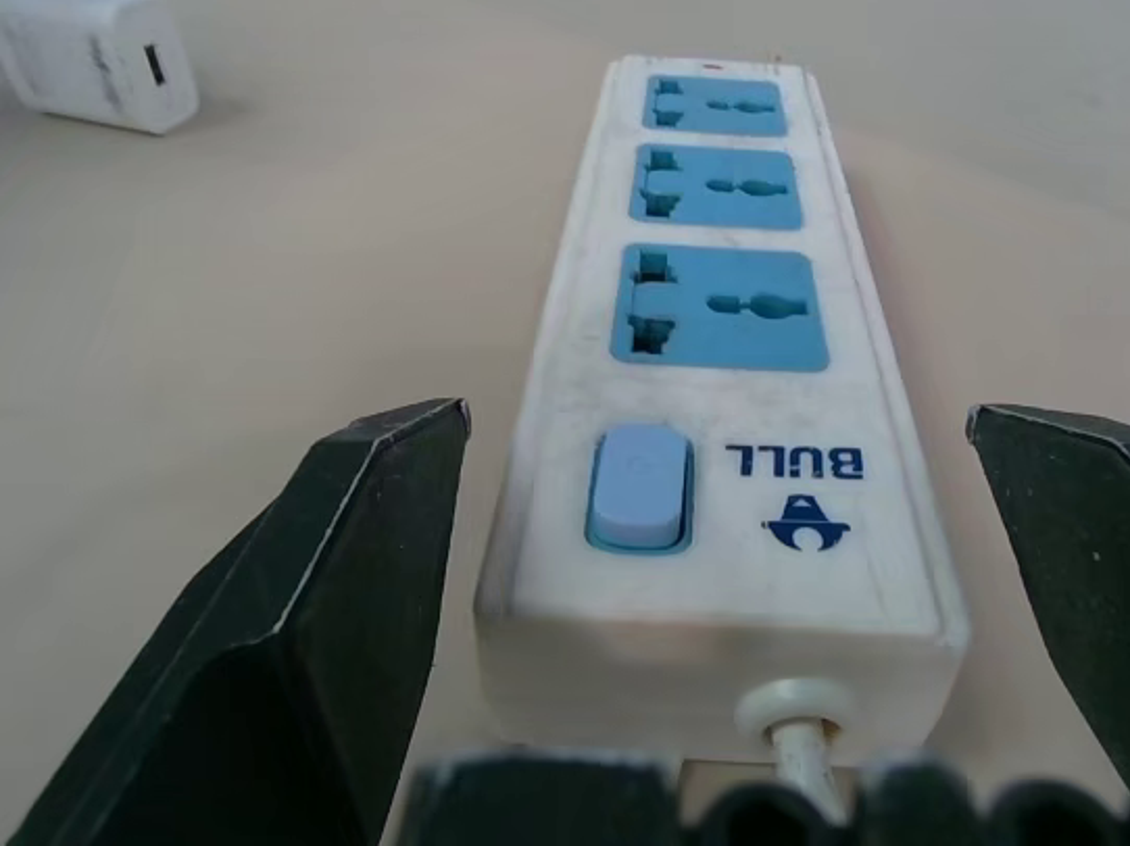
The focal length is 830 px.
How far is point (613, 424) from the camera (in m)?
0.111
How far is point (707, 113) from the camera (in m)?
0.192
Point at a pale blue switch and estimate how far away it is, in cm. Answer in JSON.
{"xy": [636, 488], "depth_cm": 10.1}
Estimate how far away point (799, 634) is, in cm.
9.5
